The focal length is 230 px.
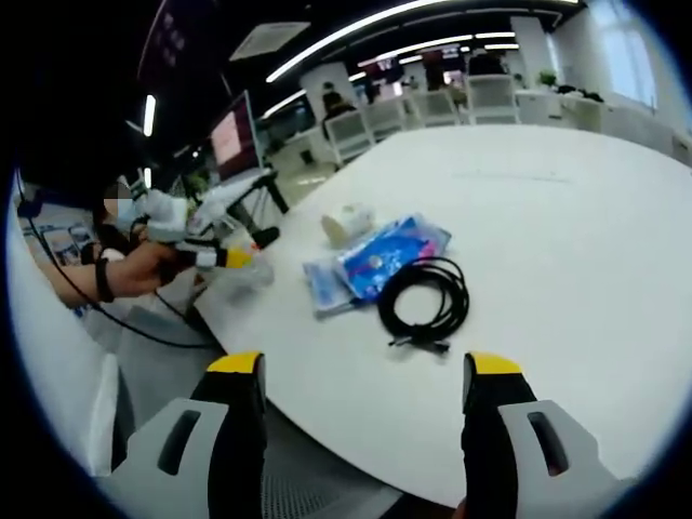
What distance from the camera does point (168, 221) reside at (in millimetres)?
244

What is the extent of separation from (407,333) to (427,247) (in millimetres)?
132

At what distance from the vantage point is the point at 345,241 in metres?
0.39

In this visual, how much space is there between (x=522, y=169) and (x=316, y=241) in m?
0.52

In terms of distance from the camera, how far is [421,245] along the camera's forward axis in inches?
12.38

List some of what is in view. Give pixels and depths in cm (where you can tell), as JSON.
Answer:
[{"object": "cable", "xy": [427, 297]}, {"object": "roll", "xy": [346, 223], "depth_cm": 38.2}, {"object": "packet", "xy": [380, 256], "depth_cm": 31.8}, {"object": "table", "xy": [563, 216]}]

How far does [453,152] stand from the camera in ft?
2.03

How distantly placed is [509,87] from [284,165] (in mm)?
3959

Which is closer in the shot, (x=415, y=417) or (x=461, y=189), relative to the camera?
(x=415, y=417)

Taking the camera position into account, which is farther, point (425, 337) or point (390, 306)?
point (390, 306)

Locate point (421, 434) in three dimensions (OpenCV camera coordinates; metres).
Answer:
(0.057, 0.157, 0.149)

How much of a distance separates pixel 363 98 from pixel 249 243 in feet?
12.20

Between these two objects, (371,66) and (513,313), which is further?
(371,66)

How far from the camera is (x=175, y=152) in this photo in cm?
346.2

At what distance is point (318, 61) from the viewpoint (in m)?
3.05

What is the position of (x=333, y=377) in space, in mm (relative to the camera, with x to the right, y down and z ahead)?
(-24, 136, 226)

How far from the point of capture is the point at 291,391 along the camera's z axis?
0.22 metres

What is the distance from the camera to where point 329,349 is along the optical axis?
25.8 cm
